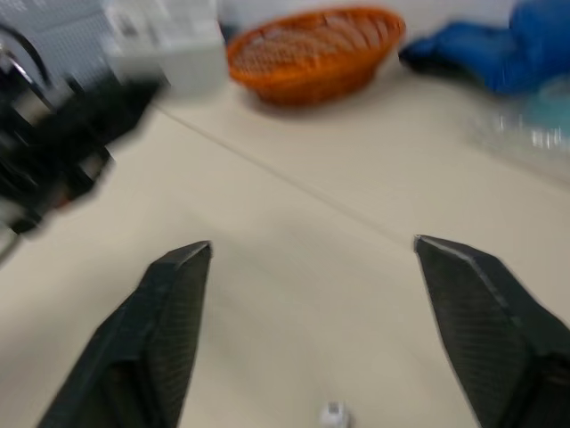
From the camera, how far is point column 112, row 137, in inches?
Depth: 7.2 inches.
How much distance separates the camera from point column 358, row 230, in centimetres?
Depth: 32.2 centimetres.
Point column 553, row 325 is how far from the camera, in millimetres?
The depth is 60 millimetres.
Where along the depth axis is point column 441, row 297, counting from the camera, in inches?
The camera is 3.4 inches from point column 441, row 297.
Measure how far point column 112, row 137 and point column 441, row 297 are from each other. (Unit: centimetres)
About 17.5 centimetres apart.
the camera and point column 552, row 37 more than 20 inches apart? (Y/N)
N
